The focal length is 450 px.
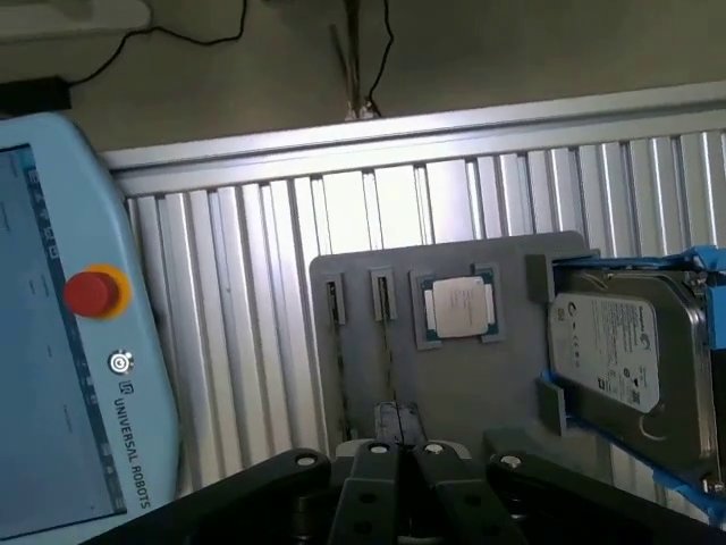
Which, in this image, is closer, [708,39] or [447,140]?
[447,140]

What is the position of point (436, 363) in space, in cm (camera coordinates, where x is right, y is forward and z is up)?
(5.5, 33.4, -6.4)

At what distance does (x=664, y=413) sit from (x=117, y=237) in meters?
0.334

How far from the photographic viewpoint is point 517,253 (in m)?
0.334

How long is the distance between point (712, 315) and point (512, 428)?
18.5cm

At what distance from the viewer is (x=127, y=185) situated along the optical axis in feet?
1.108

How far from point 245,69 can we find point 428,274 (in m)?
1.103

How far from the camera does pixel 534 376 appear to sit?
1.099 feet

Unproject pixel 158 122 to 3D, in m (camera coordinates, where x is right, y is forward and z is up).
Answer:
(-0.552, 1.200, 0.421)

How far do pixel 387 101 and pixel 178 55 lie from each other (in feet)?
1.915

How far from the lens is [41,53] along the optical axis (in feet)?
3.947

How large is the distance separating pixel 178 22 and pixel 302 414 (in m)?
1.263

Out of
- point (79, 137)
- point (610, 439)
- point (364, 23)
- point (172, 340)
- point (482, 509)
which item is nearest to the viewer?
point (482, 509)

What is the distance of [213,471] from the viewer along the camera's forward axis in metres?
0.342

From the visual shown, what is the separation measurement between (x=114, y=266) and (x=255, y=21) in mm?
1148

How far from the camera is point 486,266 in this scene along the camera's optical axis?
325mm

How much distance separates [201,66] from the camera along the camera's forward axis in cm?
120.3

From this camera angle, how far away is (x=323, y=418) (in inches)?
13.53

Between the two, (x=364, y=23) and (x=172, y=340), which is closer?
(x=172, y=340)

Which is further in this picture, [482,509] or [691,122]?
[691,122]

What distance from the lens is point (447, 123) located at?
34.0 cm

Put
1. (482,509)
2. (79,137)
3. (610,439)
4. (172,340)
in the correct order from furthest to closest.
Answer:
(172,340) → (79,137) → (610,439) → (482,509)

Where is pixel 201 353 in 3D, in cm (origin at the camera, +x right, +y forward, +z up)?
(-12.3, 34.1, -5.8)
